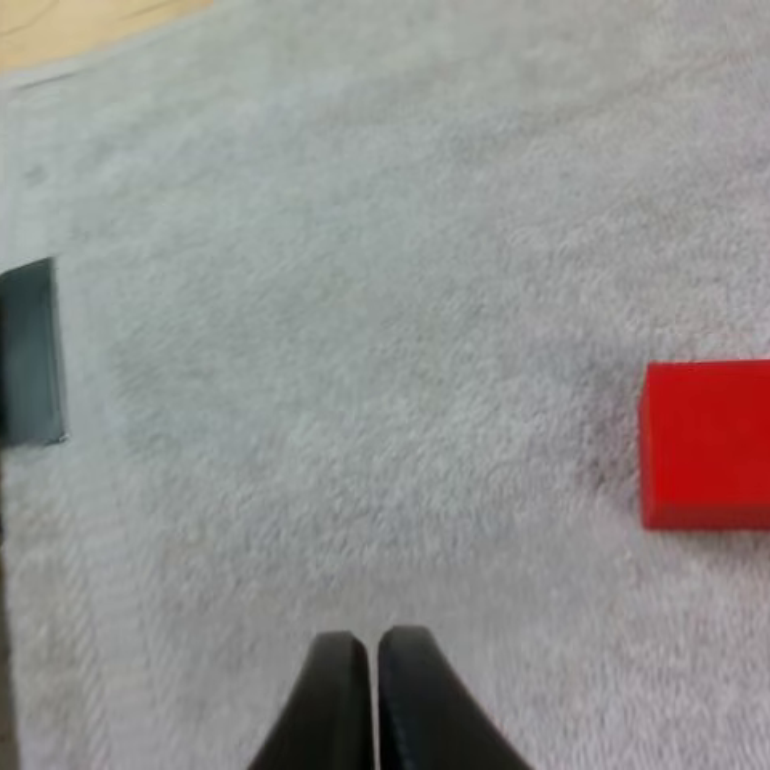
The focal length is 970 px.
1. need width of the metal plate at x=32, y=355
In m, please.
0.021
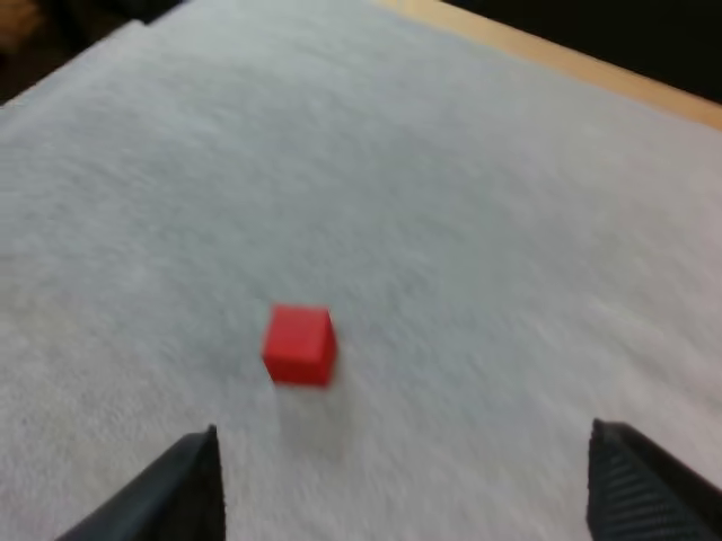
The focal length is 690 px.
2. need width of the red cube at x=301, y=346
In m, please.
0.050
